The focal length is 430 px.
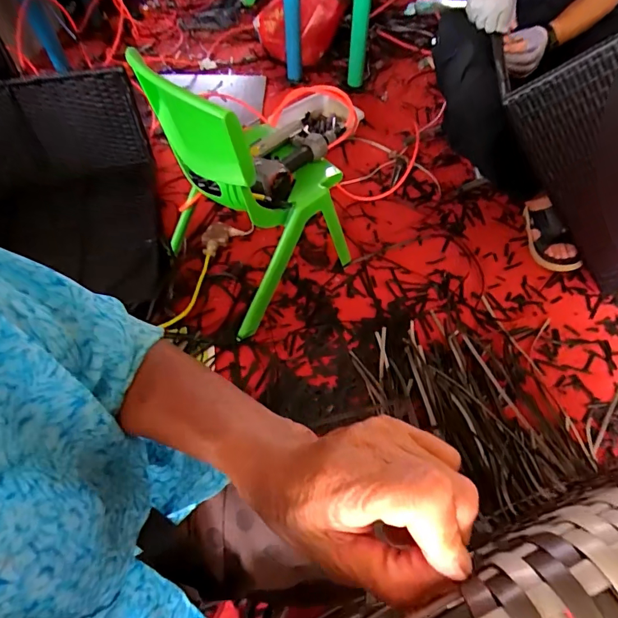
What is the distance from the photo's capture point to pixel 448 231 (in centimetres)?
123.1

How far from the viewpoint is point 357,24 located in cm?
154.7

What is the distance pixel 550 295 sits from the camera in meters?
1.103

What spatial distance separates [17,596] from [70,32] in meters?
2.247

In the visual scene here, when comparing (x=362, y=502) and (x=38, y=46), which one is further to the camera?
(x=38, y=46)

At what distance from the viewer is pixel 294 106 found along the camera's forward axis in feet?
4.862

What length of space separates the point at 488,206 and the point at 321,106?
66.1cm

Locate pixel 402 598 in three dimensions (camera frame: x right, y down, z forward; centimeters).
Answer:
(3.6, 11.0, 16.5)

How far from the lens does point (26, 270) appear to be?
0.902 ft

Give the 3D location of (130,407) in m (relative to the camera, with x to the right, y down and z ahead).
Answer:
(-0.127, 0.070, 0.310)

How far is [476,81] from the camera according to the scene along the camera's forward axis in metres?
0.919

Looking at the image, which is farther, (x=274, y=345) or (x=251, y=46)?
(x=251, y=46)

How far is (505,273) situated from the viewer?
1141mm

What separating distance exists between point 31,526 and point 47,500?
0.019 metres

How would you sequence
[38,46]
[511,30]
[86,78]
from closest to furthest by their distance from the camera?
[511,30]
[86,78]
[38,46]

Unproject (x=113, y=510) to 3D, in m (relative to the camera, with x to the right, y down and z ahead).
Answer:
(-0.132, 0.136, 0.293)

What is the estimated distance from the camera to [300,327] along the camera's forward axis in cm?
104.1

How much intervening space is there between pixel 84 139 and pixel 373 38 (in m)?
1.393

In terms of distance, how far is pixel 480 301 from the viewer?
3.572ft

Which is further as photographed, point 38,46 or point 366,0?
point 38,46

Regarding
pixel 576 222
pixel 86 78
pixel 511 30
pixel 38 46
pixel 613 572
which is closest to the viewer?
pixel 613 572

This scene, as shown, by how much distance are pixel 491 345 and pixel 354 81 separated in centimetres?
121.0

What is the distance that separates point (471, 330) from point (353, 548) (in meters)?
0.933
